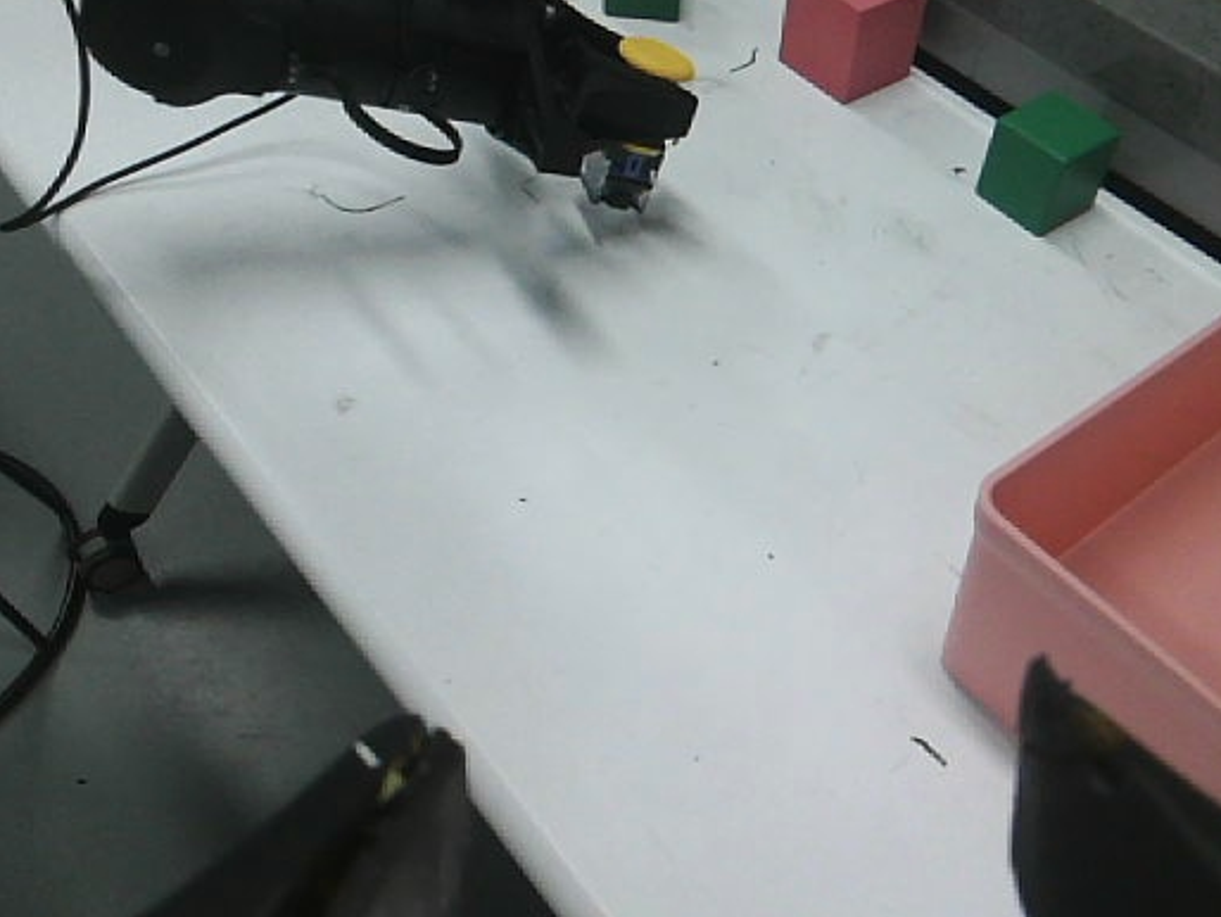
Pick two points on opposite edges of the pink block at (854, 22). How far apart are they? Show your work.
Real size ≈ 8.0 cm
Opposite edges: (788, 8), (918, 36)
Size in pixels = √((918 - 788)² + (36 - 8)²) = 133 px
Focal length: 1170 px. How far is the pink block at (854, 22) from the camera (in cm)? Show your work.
Distance from the camera = focal length · real size / size in pixels = 1170 · 8.0 / 133 = 70.4 cm
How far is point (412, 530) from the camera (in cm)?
48.4
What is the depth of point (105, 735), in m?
1.182
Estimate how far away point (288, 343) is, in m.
0.542
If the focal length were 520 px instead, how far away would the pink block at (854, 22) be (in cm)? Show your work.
Distance from the camera = focal length · real size / size in pixels = 520 · 8.0 / 133 = 31.3 cm
